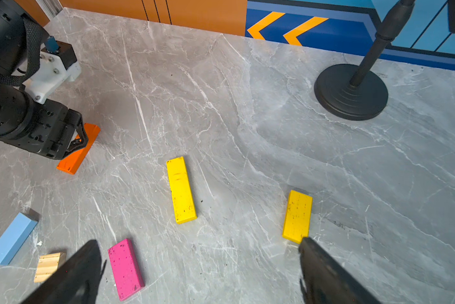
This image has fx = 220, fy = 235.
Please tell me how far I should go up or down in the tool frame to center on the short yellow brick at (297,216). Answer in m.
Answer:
In the end effector's frame, the vertical correction needed to align with the short yellow brick at (297,216) is 0.142 m down.
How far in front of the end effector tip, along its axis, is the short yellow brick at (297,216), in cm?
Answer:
The short yellow brick at (297,216) is 14.9 cm ahead.
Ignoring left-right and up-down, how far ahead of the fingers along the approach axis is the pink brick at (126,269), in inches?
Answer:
About 4.4 in.
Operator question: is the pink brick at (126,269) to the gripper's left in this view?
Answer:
yep
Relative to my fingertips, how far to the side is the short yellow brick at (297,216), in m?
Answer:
Estimate: 0.129 m to the right.
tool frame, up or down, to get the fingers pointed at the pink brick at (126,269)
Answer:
In the gripper's own frame, pointing straight at the pink brick at (126,269) requires the gripper to move down.
